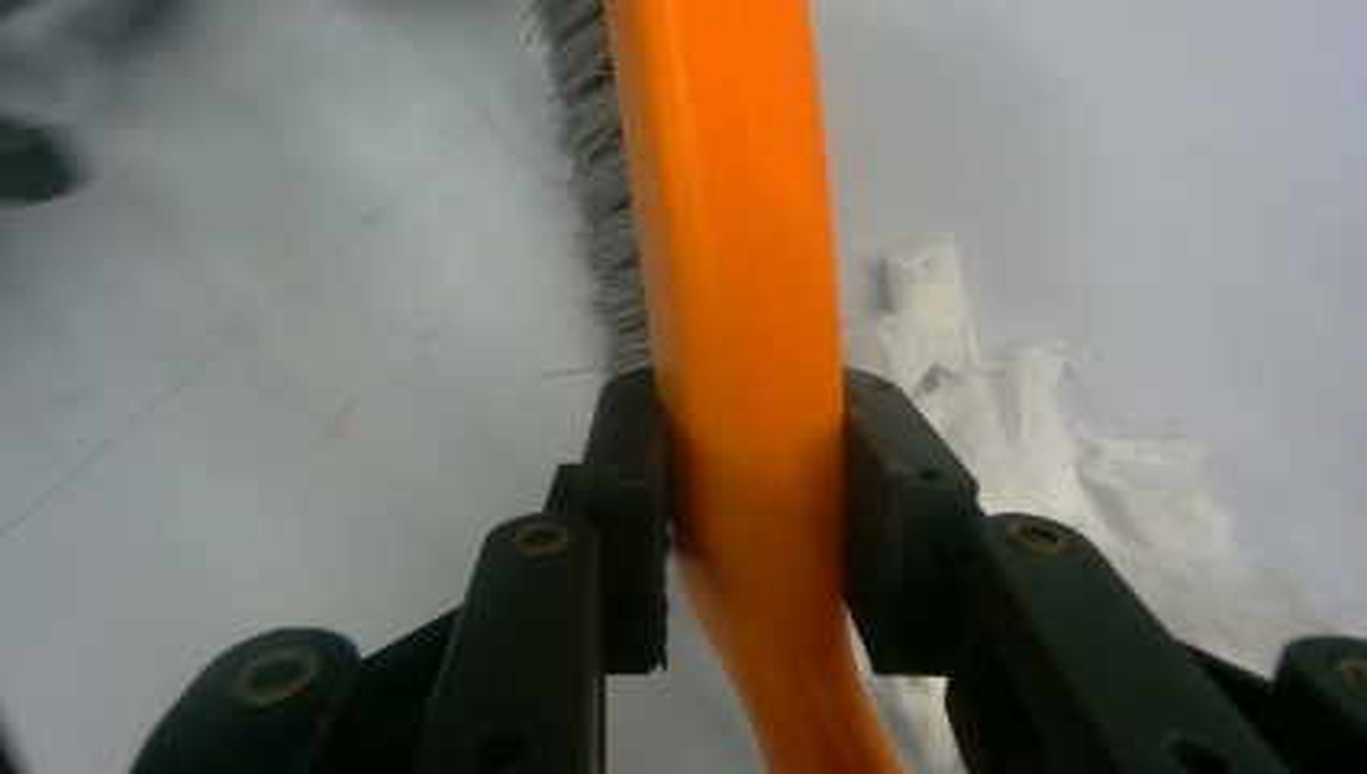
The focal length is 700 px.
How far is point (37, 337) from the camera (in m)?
0.198
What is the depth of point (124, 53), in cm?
21.0
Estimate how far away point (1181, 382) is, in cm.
15.3
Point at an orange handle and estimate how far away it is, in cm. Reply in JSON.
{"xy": [714, 62], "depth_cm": 7.9}
